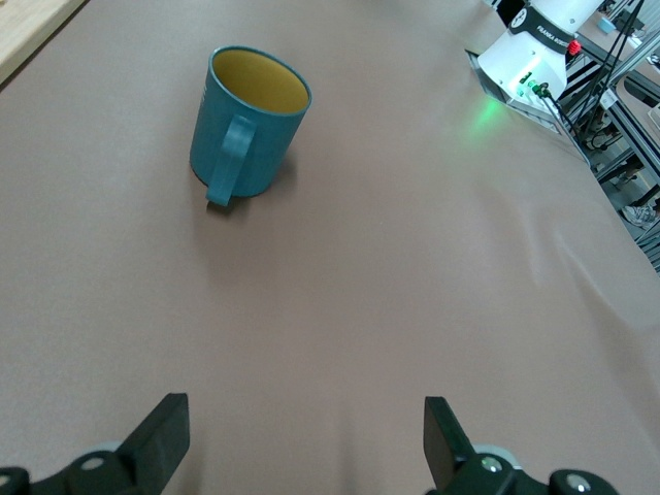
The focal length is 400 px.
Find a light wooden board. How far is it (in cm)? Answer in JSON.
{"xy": [28, 21], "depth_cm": 33.6}
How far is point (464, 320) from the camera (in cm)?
39.0
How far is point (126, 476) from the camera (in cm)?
9.9
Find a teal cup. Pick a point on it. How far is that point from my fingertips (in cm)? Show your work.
Where the fingertips would meet: at (307, 403), depth ≈ 16.4 cm
Teal cup: at (239, 138), depth ≈ 27.2 cm
Ahead = object depth - fingertip depth = 27.2 - 16.4 = 10.8 cm
Right of the fingertips ≈ -5.3 cm
Down from the fingertips ≈ -13.9 cm
Straight-line distance = √(ahead² + right² + down²) = √(10.8² + (-5.3)² + (-13.9)²) = 18.4 cm
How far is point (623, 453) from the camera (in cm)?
38.4
